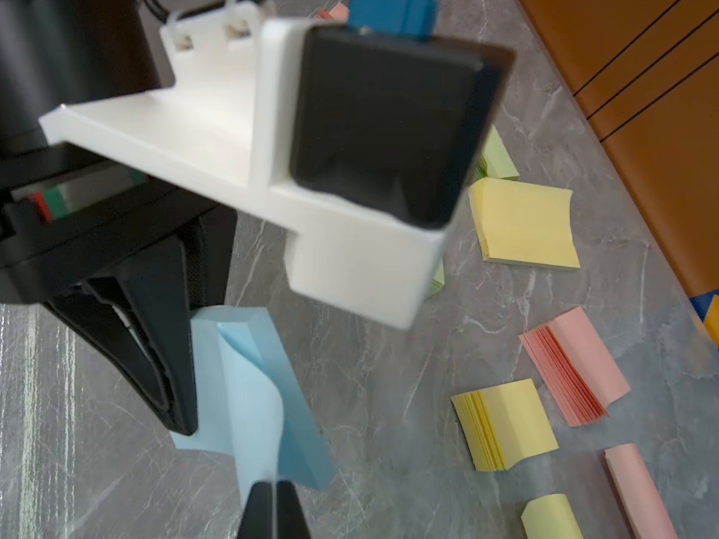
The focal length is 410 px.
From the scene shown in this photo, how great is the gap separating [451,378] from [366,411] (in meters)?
0.08

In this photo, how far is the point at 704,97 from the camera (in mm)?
517

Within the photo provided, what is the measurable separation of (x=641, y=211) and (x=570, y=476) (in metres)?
0.35

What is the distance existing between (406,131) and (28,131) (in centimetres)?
9.0

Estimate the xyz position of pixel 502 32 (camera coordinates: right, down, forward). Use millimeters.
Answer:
(180, -292, 592)

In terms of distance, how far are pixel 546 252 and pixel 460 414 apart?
0.19 meters

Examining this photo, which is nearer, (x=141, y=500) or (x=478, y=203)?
(x=141, y=500)

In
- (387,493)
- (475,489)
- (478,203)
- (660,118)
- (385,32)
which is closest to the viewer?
(385,32)

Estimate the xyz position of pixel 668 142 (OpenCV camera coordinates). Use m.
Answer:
(0.340, -0.135, 0.549)

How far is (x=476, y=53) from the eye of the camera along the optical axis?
0.06 meters

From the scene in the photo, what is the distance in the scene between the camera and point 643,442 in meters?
0.41

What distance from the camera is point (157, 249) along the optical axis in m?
0.11

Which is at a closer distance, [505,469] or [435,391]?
[505,469]

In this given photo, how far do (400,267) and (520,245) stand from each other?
1.266ft

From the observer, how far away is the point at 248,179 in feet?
0.24

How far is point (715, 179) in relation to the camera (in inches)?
20.35

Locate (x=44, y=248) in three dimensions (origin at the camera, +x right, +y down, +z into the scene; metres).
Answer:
(-0.068, -0.004, 0.076)

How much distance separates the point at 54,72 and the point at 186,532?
0.25m

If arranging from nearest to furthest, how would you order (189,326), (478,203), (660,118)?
1. (189,326)
2. (478,203)
3. (660,118)

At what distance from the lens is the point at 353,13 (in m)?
0.07

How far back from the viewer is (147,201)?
99mm

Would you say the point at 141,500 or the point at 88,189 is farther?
the point at 141,500

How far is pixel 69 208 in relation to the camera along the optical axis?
81 mm
